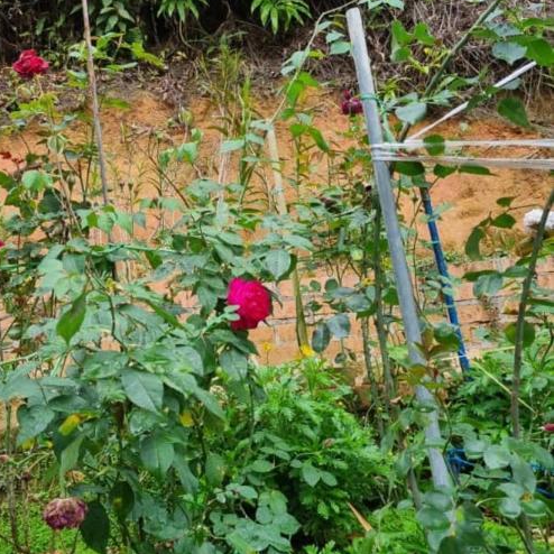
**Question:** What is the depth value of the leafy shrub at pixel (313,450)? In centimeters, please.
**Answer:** 319.1 cm.

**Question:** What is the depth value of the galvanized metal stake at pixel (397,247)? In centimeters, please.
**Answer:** 244.4 cm.

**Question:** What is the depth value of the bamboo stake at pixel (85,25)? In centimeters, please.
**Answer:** 323.6 cm.

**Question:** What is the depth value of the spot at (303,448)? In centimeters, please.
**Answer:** 318.4 cm.

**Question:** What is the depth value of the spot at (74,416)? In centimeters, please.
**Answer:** 224.9 cm.

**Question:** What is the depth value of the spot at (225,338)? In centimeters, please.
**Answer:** 245.4 cm.

